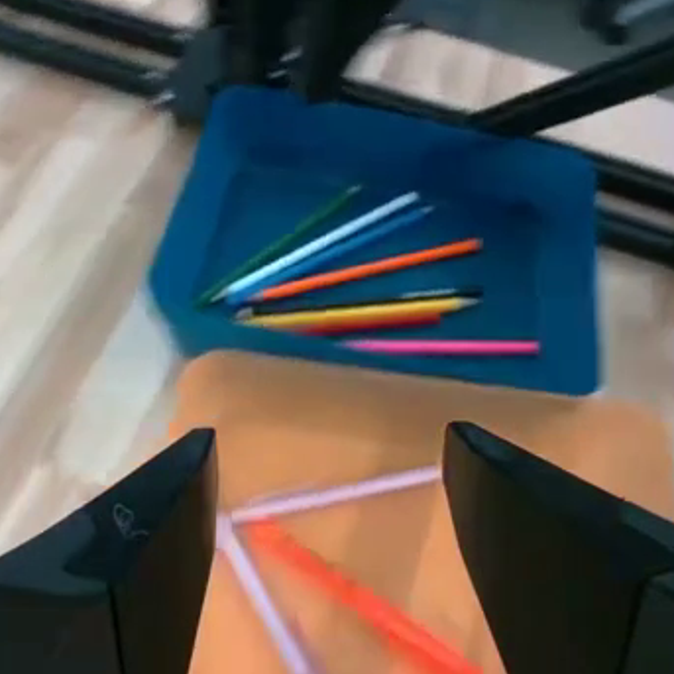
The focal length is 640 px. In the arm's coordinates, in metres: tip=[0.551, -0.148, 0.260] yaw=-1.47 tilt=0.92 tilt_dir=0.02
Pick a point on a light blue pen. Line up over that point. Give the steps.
Light blue pen: at (405, 219)
Where the gripper would land: (236, 648)
Gap right in the image ~ 0.112 m
Gap up in the image ~ 0.281 m
Image right, in the arm's axes = (cos(yaw), sin(yaw)) = (cos(-1.47), sin(-1.47)) = (0.101, -0.995)
Image up, in the arm's axes = (-sin(yaw), cos(yaw)) = (0.995, 0.101)
Move = gap right * image right + gap up * image up = 0.112 * (0.101, -0.995) + 0.281 * (0.995, 0.101) = (0.291, -0.083) m
New position = tip + move = (0.551, -0.148) + (0.291, -0.083) = (0.842, -0.231) m
Length of the move = sqrt(0.291**2 + (-0.083)**2) = 0.303 m
Lined up already (within 0.02 m)? 0.303 >= 0.02, so no
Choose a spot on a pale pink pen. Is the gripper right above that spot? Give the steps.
Pale pink pen: at (274, 623)
Where the gripper would land: (236, 648)
Gap right in the image ~ 0.018 m
Gap up in the image ~ 0.011 m
Image right, in the arm's axes = (cos(yaw), sin(yaw)) = (cos(-1.47), sin(-1.47)) = (0.101, -0.995)
Image up, in the arm's axes = (-sin(yaw), cos(yaw)) = (0.995, 0.101)
Move = gap right * image right + gap up * image up = 0.018 * (0.101, -0.995) + 0.011 * (0.995, 0.101) = (0.013, -0.017) m
New position = tip + move = (0.551, -0.148) + (0.013, -0.017) = (0.564, -0.165) m
Length of the move = sqrt(0.013**2 + (-0.017)**2) = 0.021 m
Lined up (within 0.02 m)? 0.021 >= 0.02, so no
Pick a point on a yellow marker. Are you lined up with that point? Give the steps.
Yellow marker: at (313, 317)
Where the gripper would land: (236, 648)
Gap right in the image ~ 0.043 m
Gap up in the image ~ 0.195 m
Image right, in the arm's axes = (cos(yaw), sin(yaw)) = (cos(-1.47), sin(-1.47)) = (0.101, -0.995)
Image up, in the arm's axes = (-sin(yaw), cos(yaw)) = (0.995, 0.101)
Move = gap right * image right + gap up * image up = 0.043 * (0.101, -0.995) + 0.195 * (0.995, 0.101) = (0.198, -0.023) m
New position = tip + move = (0.551, -0.148) + (0.198, -0.023) = (0.749, -0.171) m
Length of the move = sqrt(0.198**2 + (-0.023)**2) = 0.199 m
Lined up (within 0.02 m)? 0.199 >= 0.02, so no
